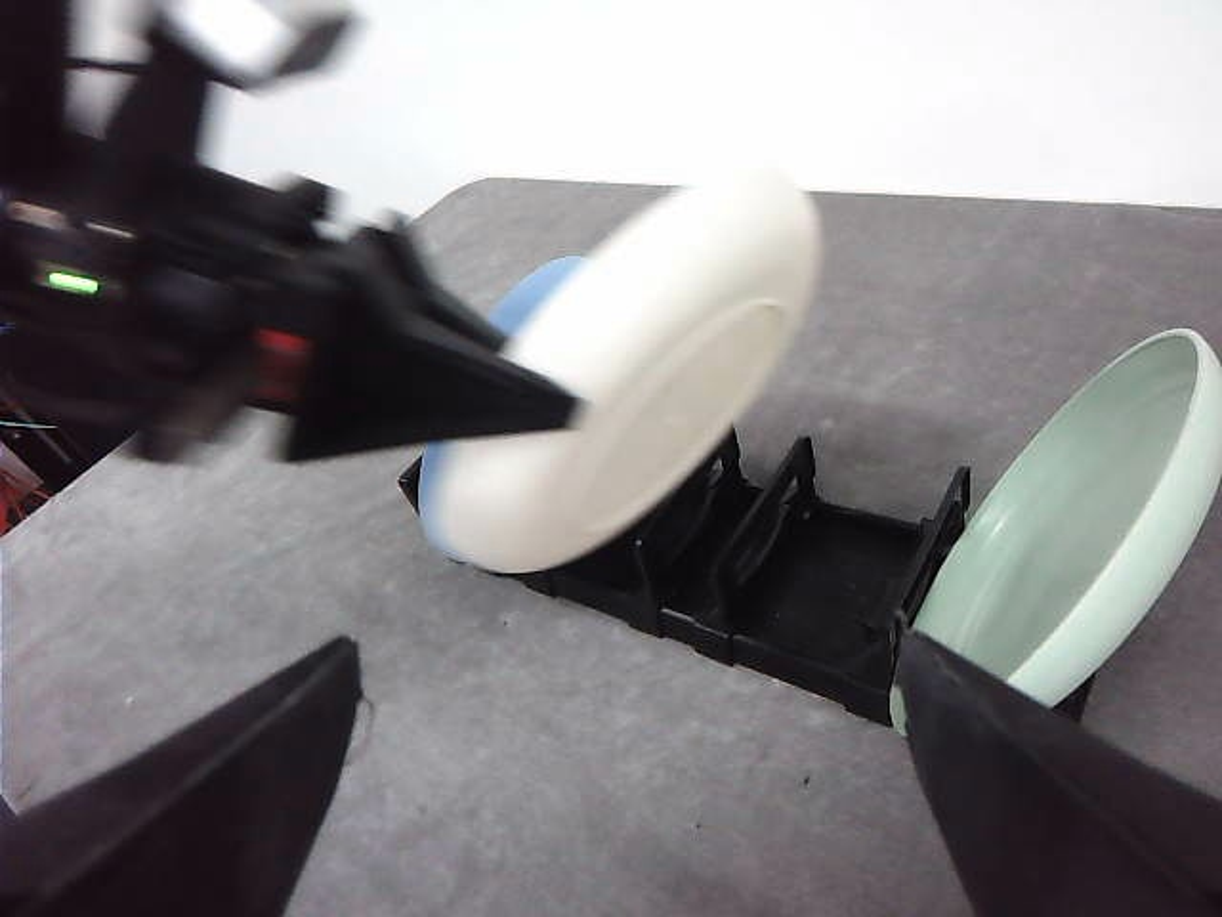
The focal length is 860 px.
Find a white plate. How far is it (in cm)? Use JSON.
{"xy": [669, 333], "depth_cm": 28.1}
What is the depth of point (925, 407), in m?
0.575
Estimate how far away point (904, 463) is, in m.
0.545
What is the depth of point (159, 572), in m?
0.691
